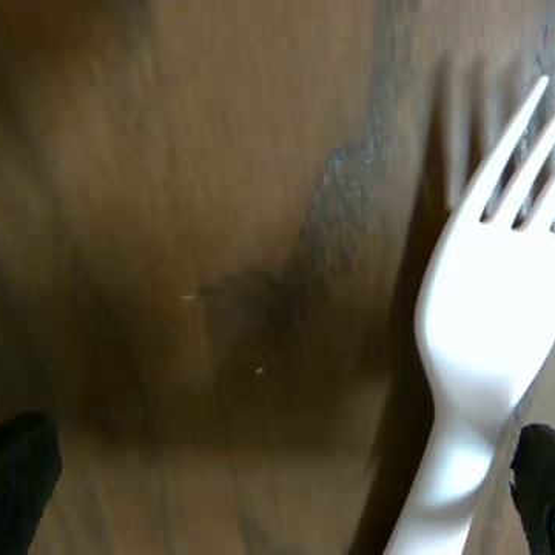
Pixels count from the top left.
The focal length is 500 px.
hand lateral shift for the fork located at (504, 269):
Right 3.7 cm.
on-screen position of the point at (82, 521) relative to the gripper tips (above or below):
Below.
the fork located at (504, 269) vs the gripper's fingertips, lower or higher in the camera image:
Higher.
